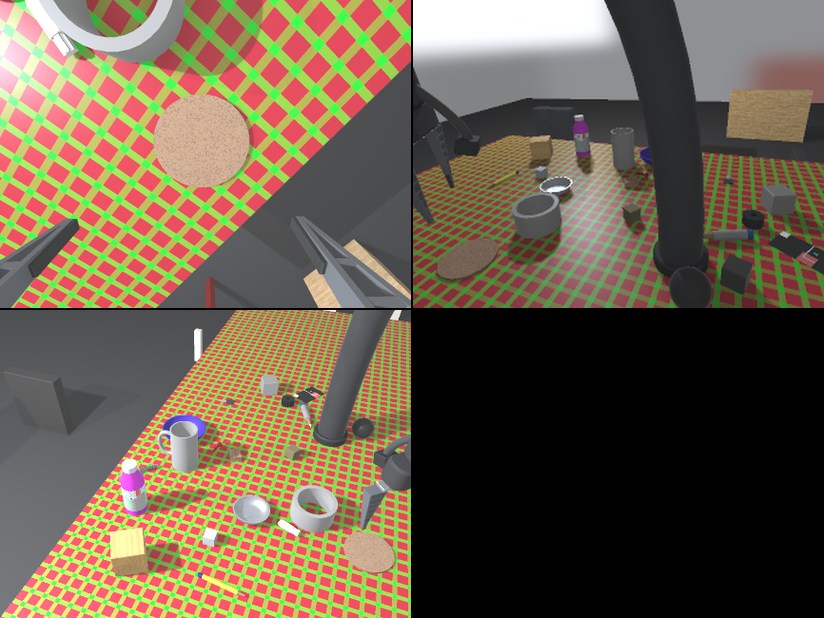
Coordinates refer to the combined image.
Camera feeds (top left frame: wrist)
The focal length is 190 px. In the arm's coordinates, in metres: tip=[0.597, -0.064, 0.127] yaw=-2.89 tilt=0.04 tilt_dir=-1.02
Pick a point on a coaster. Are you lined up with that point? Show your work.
Coaster: pixel (202, 141)
Spot straight below the gripper: (196, 154)
Offset right in the image ≈ 0.006 m
Offset up in the image ≈ 0.015 m
Image right, in the arm's axes = (cos(yaw), sin(yaw)) = (cos(-2.89), sin(-2.89)) = (-0.969, -0.249)
Image up, in the arm's axes = (-sin(yaw), cos(yaw)) = (0.249, -0.969)
Move = offset right * image right + offset up * image up = 0.006 * (-0.969, -0.249) + 0.015 * (0.249, -0.969) = (-0.002, -0.016) m
Target = tip + move = (0.597, -0.064) + (-0.002, -0.016) = (0.595, -0.080) m
Distance to move = sqrt((-0.002)^2 + (-0.016)^2) = 0.016 m
Lined up (within 0.02 m)? 0.016 < 0.02, so yes
